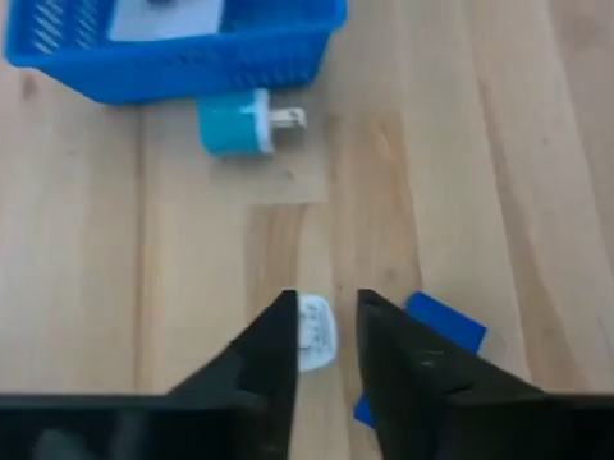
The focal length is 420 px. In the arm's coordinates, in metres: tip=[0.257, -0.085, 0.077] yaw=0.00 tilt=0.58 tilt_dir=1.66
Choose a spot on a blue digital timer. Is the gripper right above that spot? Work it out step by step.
Blue digital timer: at (441, 320)
Going straight down, the gripper lands at: (326, 315)
Error right in the image: about 0.052 m
Error up in the image: about -0.001 m
Image right, in the arm's axes = (cos(yaw), sin(yaw)) = (cos(0.00), sin(0.00)) = (1.000, 0.000)
Image up, in the arm's axes = (-sin(yaw), cos(yaw)) = (0.000, 1.000)
Move = error right * image right + error up * image up = 0.052 * (1.000, 0.000) + (-0.001) * (0.000, 1.000) = (0.052, -0.001) m
New position = tip + move = (0.257, -0.085) + (0.052, -0.001) = (0.309, -0.086) m
Distance to move = sqrt(0.052^2 + (-0.001)^2) = 0.052 m
Lined up (within 0.02 m)? 0.052 >= 0.02, so no
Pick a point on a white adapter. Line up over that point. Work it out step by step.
White adapter: at (315, 335)
Going straight down, the gripper lands at: (326, 315)
Error right in the image: about -0.005 m
Error up in the image: about -0.008 m
Image right, in the arm's axes = (cos(yaw), sin(yaw)) = (cos(0.00), sin(0.00)) = (1.000, 0.000)
Image up, in the arm's axes = (-sin(yaw), cos(yaw)) = (0.000, 1.000)
Move = error right * image right + error up * image up = -0.005 * (1.000, 0.000) + (-0.008) * (0.000, 1.000) = (-0.005, -0.008) m
New position = tip + move = (0.257, -0.085) + (-0.005, -0.008) = (0.252, -0.093) m
Distance to move = sqrt((-0.005)^2 + (-0.008)^2) = 0.009 m
Already lined up (within 0.02 m)? 0.009 < 0.02, so yes
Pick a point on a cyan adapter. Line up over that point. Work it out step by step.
Cyan adapter: at (237, 125)
Going straight down, the gripper lands at: (326, 315)
Error right in the image: about -0.040 m
Error up in the image: about 0.089 m
Image right, in the arm's axes = (cos(yaw), sin(yaw)) = (cos(0.00), sin(0.00)) = (1.000, 0.000)
Image up, in the arm's axes = (-sin(yaw), cos(yaw)) = (0.000, 1.000)
Move = error right * image right + error up * image up = -0.040 * (1.000, 0.000) + 0.089 * (0.000, 1.000) = (-0.040, 0.089) m
New position = tip + move = (0.257, -0.085) + (-0.040, 0.089) = (0.217, 0.004) m
Distance to move = sqrt((-0.040)^2 + 0.089^2) = 0.098 m
Already lined up (within 0.02 m)? 0.098 >= 0.02, so no
